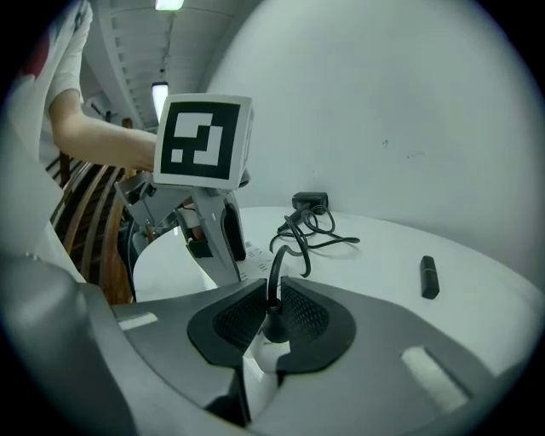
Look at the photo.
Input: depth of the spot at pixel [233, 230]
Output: 0.176 meters.
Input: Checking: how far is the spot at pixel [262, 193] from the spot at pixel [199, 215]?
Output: 0.655 meters.
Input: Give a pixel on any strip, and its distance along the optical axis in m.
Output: [255, 264], 0.179 meters
